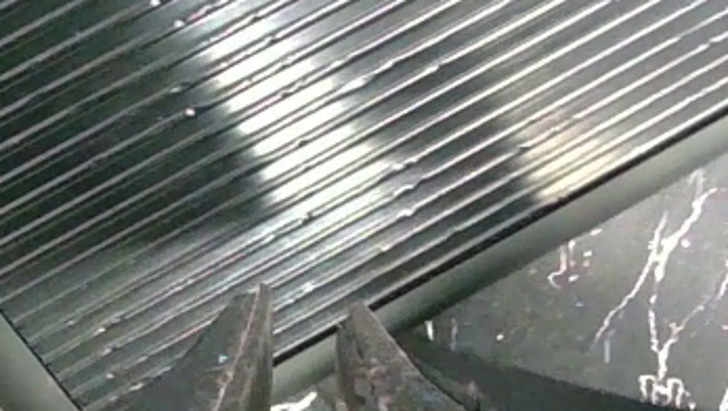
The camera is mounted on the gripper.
If I'm looking through this camera, how far away is the spot at 284,124? [metres] -> 0.163 meters.
From the camera, how far is the spot at 93,292? [metres] -> 0.164 meters.
distance the spot at 391,275 and the spot at 183,258
[metres] -> 0.043 meters.
Which one is closer up, the spot at 345,47 or the spot at 391,275? -> The spot at 345,47.
Determine whether the spot at 139,177 is positioned at a distance of less than 0.3 meters from the camera. True or false? -> True.
Compute the depth of the spot at 22,137 in camera coordinates. [metres] -> 0.147 meters.
